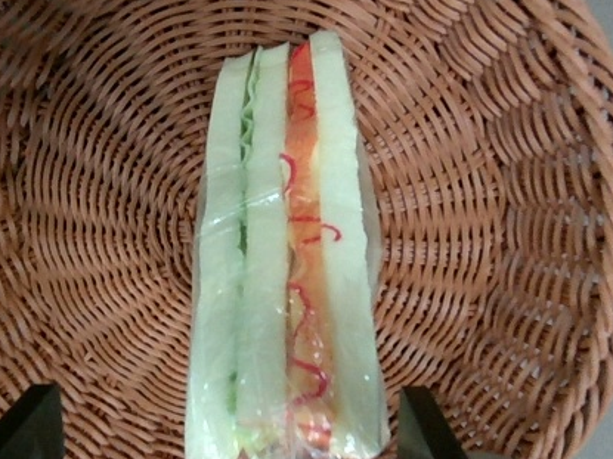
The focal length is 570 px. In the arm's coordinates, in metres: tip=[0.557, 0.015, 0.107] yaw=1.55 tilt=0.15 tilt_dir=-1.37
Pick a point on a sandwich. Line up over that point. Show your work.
Sandwich: pixel (281, 321)
Where the gripper would land: (234, 393)
Error right in the image ≈ 0.014 m
Error up in the image ≈ 0.025 m
Image right, in the arm's axes = (cos(yaw), sin(yaw)) = (cos(1.55), sin(1.55)) = (0.021, 1.000)
Image up, in the arm's axes = (-sin(yaw), cos(yaw)) = (-1.000, 0.021)
Move = error right * image right + error up * image up = 0.014 * (0.021, 1.000) + 0.025 * (-1.000, 0.021) = (-0.025, 0.015) m
Goal = tip + move = (0.557, 0.015) + (-0.025, 0.015) = (0.532, 0.030) m
Distance to move = sqrt((-0.025)^2 + 0.015^2) = 0.029 m
Lined up to begin with (within 0.02 m)? 0.029 >= 0.02, so no
